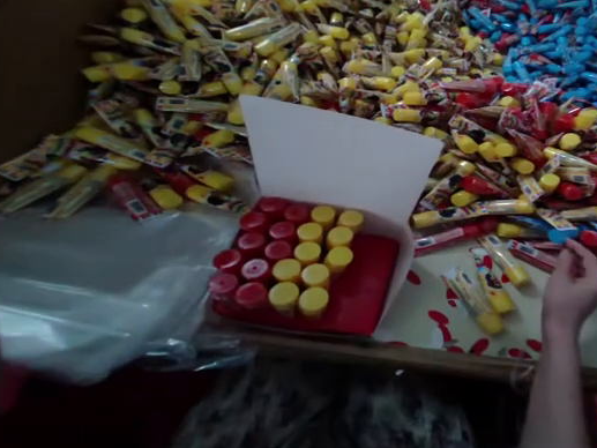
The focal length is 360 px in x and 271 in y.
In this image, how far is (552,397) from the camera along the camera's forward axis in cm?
33.4

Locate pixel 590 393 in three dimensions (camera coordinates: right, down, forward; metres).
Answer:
(0.314, 0.251, 0.381)

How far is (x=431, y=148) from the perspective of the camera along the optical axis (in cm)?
26.9

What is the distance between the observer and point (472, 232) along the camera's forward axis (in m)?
0.496

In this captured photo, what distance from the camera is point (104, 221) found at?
577 mm

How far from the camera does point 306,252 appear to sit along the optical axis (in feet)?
1.408

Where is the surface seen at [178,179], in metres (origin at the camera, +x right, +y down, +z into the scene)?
(-0.159, -0.091, 0.597)

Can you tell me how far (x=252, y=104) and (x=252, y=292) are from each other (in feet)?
0.771

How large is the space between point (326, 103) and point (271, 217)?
310 millimetres

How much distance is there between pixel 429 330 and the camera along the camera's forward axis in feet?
1.540

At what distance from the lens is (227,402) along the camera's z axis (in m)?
0.527

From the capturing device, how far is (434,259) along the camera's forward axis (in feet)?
1.655

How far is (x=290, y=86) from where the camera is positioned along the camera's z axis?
1.965ft

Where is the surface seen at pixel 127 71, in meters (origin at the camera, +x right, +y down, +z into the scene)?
(-0.241, -0.298, 0.589)

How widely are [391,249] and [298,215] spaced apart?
0.494ft
